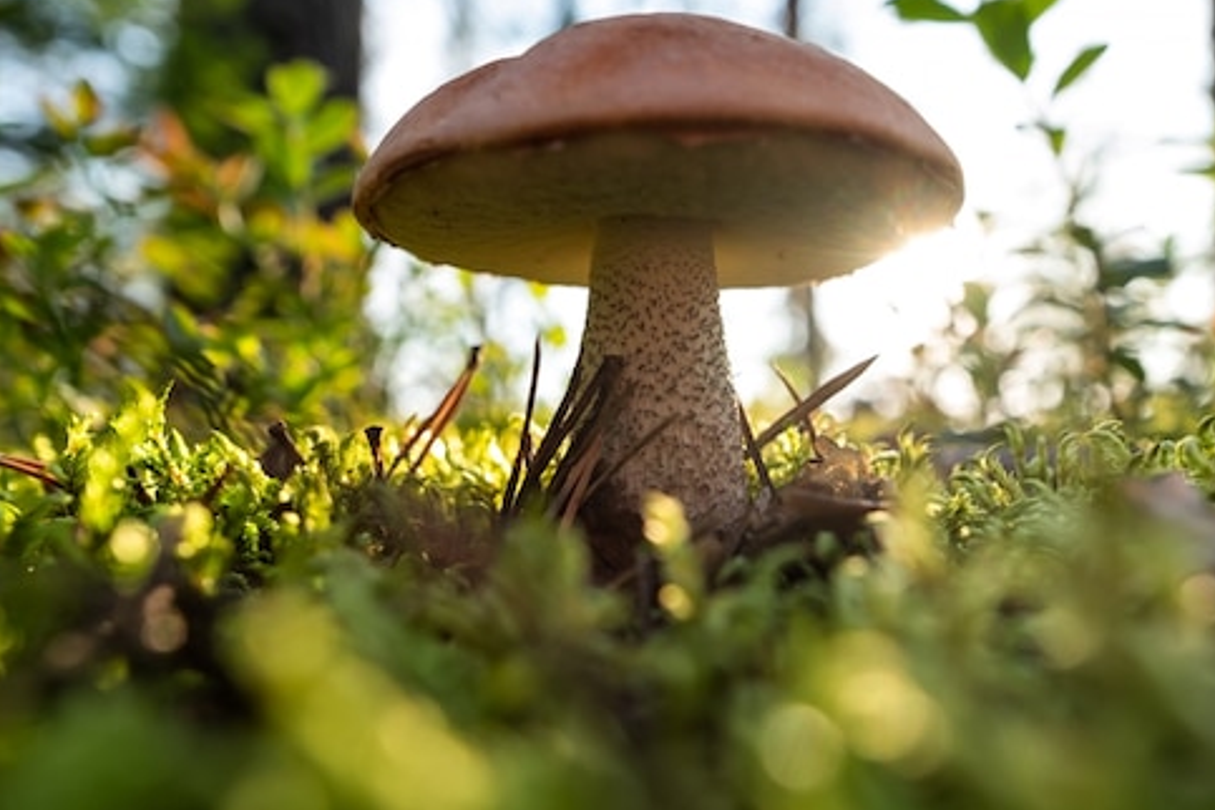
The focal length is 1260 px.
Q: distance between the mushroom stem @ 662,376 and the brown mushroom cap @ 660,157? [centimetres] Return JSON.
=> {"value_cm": 5.3}
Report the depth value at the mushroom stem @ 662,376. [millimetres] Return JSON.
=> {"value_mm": 233}
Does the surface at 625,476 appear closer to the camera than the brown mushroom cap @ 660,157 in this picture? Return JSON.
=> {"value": false}
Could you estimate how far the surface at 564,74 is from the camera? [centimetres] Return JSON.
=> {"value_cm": 18.1}
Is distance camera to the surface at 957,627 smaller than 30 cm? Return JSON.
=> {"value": true}
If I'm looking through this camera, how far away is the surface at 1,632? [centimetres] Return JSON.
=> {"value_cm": 12.7}
